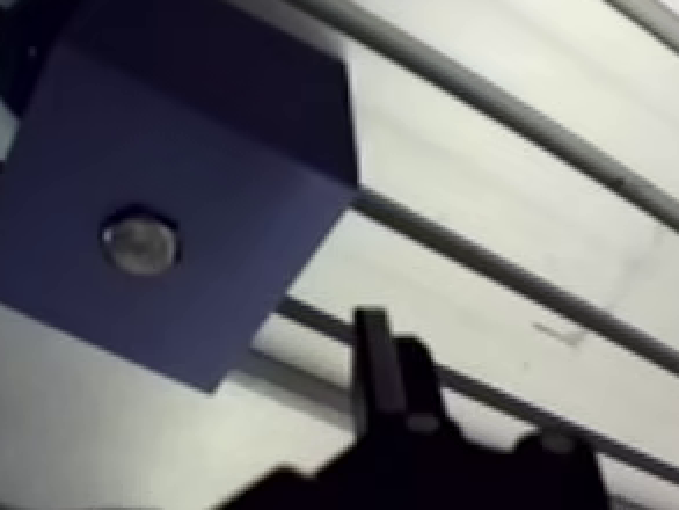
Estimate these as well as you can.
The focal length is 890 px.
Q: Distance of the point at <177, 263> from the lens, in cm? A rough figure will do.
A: About 21 cm.
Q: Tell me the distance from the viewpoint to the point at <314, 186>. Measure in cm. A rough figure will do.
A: About 20 cm.
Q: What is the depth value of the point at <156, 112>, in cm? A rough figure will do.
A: About 19 cm.
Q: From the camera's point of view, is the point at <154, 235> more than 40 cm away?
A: No.
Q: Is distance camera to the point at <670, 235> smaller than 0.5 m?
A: Yes.
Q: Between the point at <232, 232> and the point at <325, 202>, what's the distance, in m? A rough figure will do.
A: About 0.02 m.
